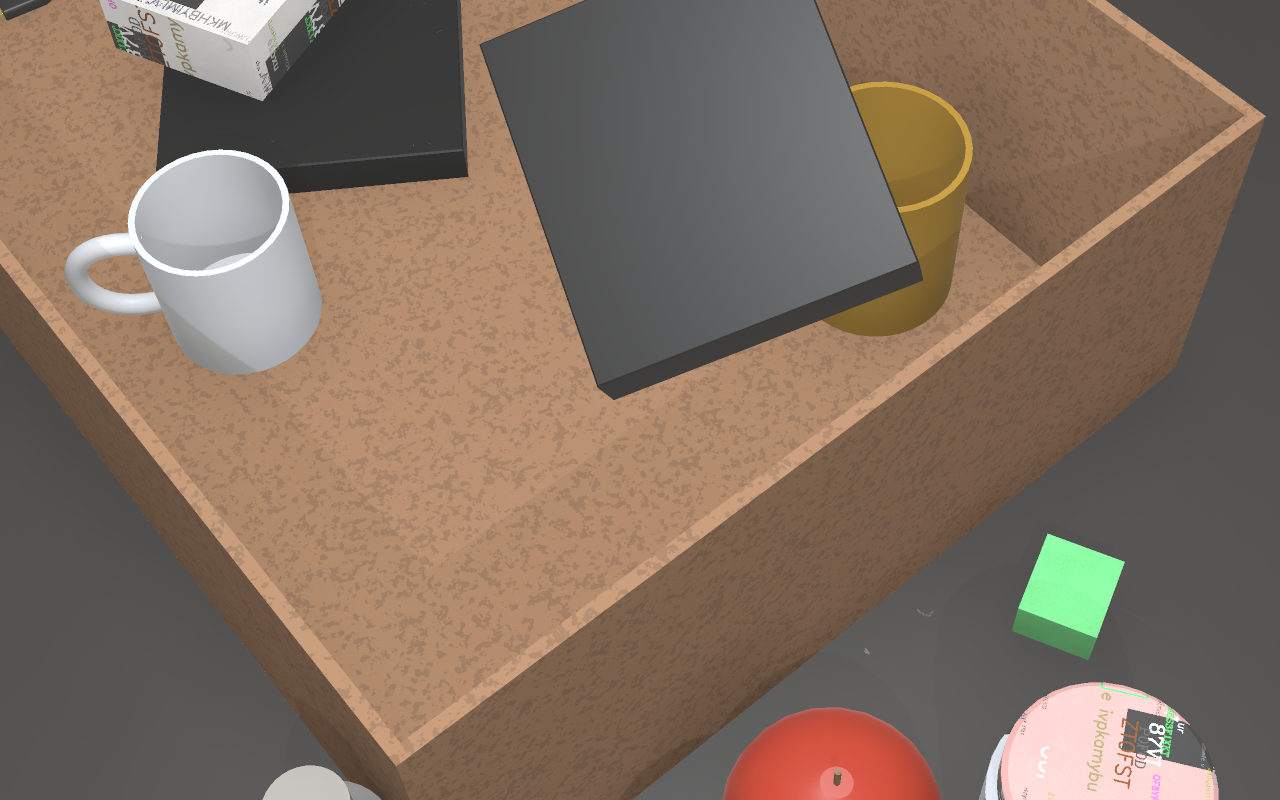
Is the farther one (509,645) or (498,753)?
(509,645)

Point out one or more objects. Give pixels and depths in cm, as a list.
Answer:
- block (1067, 596): 74.7 cm

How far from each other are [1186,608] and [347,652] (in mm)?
352

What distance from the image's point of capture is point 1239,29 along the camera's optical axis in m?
0.941

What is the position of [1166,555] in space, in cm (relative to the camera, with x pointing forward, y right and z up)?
(77.8, 22.4, -6.6)

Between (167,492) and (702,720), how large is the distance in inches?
8.87

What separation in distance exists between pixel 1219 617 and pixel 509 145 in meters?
0.407

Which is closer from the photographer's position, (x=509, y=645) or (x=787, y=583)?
(x=787, y=583)

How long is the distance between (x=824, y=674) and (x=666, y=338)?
6.05 inches

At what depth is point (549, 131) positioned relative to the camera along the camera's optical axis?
2.522 feet

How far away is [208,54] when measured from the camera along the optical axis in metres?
0.898

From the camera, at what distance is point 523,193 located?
89.8cm

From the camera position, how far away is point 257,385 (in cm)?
84.3

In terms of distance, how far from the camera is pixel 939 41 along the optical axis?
32.36 inches

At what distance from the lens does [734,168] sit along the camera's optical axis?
0.749 m

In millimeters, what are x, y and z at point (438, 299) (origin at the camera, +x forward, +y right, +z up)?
(865, -95, 48)

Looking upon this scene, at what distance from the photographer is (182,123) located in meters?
0.905

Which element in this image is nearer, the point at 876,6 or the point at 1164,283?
the point at 1164,283
